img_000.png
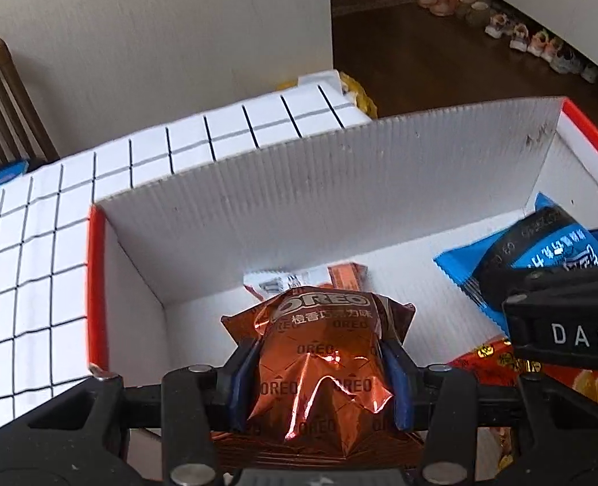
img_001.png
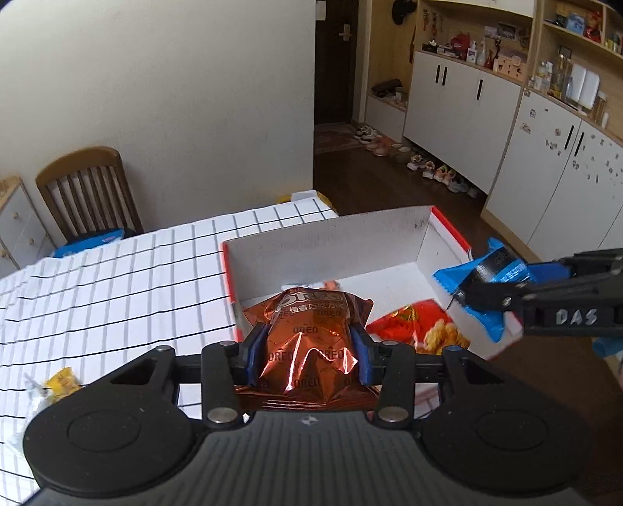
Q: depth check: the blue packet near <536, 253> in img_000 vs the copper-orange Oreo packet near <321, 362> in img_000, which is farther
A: blue packet
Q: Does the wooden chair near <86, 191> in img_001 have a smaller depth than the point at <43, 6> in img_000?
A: no
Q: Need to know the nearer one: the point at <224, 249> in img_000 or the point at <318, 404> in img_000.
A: point at <318, 404> in img_000
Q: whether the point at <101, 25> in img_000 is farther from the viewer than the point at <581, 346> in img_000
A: yes
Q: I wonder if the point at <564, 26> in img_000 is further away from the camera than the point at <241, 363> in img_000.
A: yes
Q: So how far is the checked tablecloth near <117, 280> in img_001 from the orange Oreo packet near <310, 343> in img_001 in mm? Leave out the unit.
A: 417
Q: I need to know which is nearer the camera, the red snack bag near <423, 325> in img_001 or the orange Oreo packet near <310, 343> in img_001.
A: orange Oreo packet
